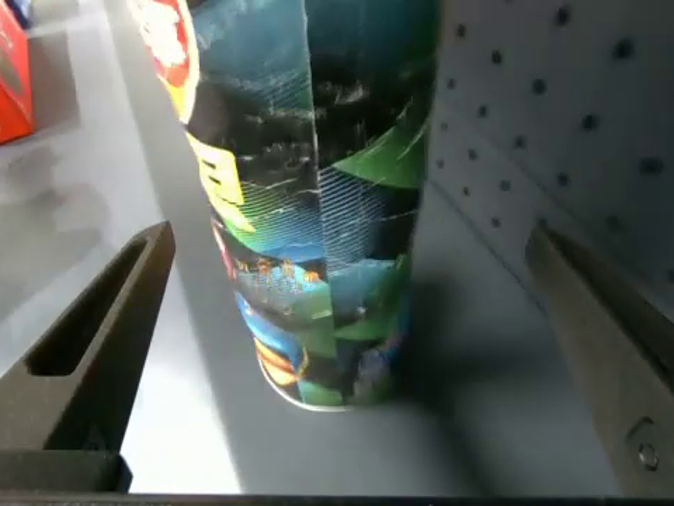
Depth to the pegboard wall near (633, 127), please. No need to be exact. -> In this image, the depth of the pegboard wall near (633, 127) is roughly 14 centimeters.
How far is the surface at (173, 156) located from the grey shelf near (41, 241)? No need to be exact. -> The actual distance between the surface at (173, 156) and the grey shelf near (41, 241) is close to 10 centimeters.
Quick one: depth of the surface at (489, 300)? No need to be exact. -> The surface at (489, 300) sits 24 centimeters from the camera.
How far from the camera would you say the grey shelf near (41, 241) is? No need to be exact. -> The estimated depth of the grey shelf near (41, 241) from the camera is 29 centimeters.
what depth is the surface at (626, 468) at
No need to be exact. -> In this image, the depth of the surface at (626, 468) is roughly 9 centimeters.
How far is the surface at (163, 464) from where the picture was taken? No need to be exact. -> Seen from the camera, the surface at (163, 464) lies at a depth of 20 centimeters.
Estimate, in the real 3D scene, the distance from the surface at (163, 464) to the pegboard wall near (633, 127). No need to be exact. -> The vector from the surface at (163, 464) to the pegboard wall near (633, 127) has a length of 22 centimeters.
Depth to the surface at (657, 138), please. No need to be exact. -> The camera is separated from the surface at (657, 138) by 13 centimeters.
